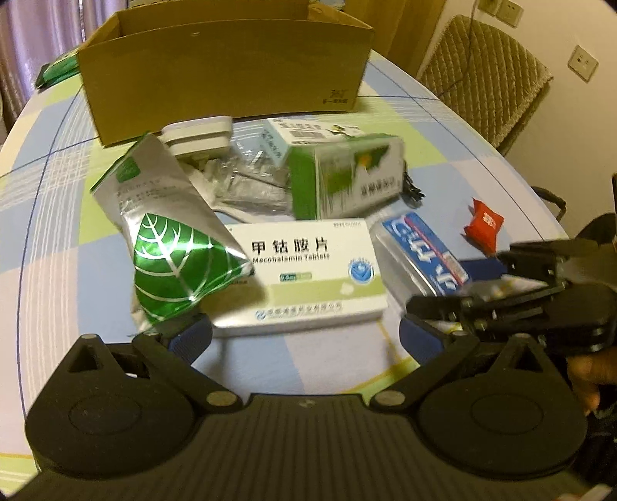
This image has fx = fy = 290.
(1) What's the distance between the green-and-white medicine carton @ <347, 177> and the point at <405, 219>?
[1] 5.6cm
[2] 3.9cm
[3] 8.0cm
[4] 2.7cm
Solution: [1]
(2) From where the camera is, is the green leaf @ <174, 247> the more distant one compared to the green-and-white medicine carton @ <347, 177>?
[1] Yes
[2] No
Solution: [2]
(3) Can you tell how far the open cardboard box @ <224, 77> is from the camera?
[1] 26.3cm
[2] 52.7cm
Solution: [1]
(4) Say how much deeper the point at <387, 360> sits than the point at <140, 222>.
[1] 3.4cm
[2] 6.7cm
Solution: [1]
